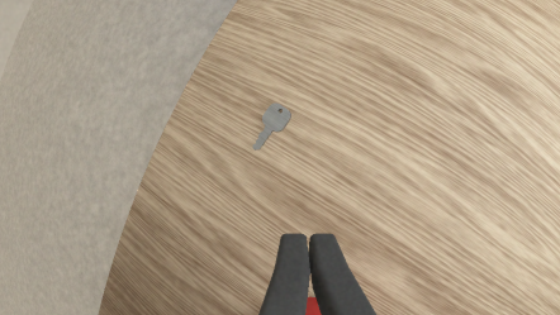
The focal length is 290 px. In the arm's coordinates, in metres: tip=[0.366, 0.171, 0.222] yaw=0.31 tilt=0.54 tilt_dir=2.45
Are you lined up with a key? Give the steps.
Key: at (273, 123)
Where the gripper would land: (342, 210)
Error right in the image ≈ -0.058 m
Error up in the image ≈ 0.071 m
Image right, in the arm's axes = (cos(yaw), sin(yaw)) = (cos(0.31), sin(0.31)) = (0.952, 0.305)
Image up, in the arm's axes = (-sin(yaw), cos(yaw)) = (-0.305, 0.952)
Move = error right × image right + error up × image up = -0.058 × (0.952, 0.305) + 0.071 × (-0.305, 0.952) = (-0.077, 0.050) m
New position = tip + move = (0.366, 0.171) + (-0.077, 0.050) = (0.289, 0.221) m
Distance to move = √((-0.077)² + 0.050²) = 0.092 m
Lined up (within 0.02 m)? 0.092 ≥ 0.02, so no
